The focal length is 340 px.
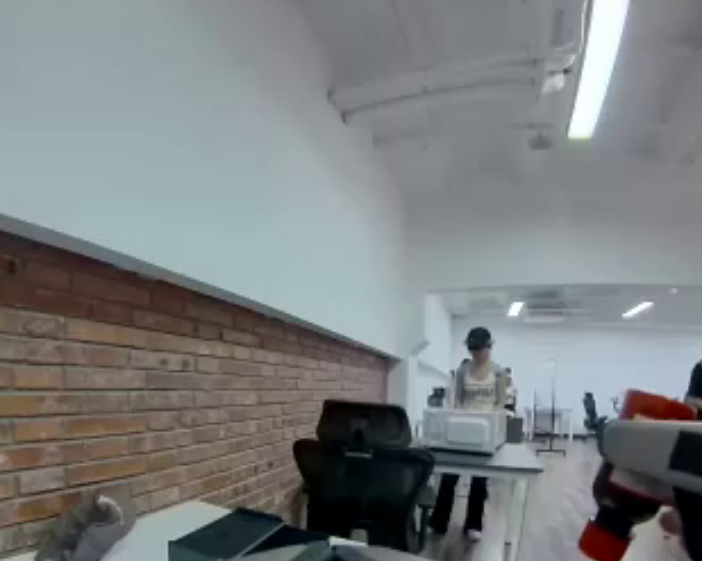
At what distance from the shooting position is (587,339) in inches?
204.10

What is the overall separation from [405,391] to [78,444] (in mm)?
2925

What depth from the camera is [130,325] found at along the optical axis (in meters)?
0.82

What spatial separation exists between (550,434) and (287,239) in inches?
223.67

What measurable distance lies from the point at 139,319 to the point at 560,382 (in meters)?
6.16

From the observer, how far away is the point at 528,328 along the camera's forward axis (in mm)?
5565

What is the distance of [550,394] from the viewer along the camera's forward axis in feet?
16.88

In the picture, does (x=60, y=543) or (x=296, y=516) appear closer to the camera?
(x=60, y=543)

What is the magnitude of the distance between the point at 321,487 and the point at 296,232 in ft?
3.48

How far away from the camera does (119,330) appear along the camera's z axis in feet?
2.56

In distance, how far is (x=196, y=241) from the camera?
0.92m

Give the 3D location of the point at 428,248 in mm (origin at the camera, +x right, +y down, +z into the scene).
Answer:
(770, -331, 3496)

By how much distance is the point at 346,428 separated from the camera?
3.569ft

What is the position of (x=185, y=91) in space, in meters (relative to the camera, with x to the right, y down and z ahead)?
(-0.464, -0.576, 0.934)

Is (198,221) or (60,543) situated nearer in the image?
(60,543)

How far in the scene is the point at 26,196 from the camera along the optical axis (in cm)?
49.8

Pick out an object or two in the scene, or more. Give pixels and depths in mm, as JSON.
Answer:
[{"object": "bottle", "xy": [607, 534], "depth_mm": 131}, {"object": "box", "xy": [237, 534], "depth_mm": 548}]

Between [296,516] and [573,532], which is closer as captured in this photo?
[296,516]
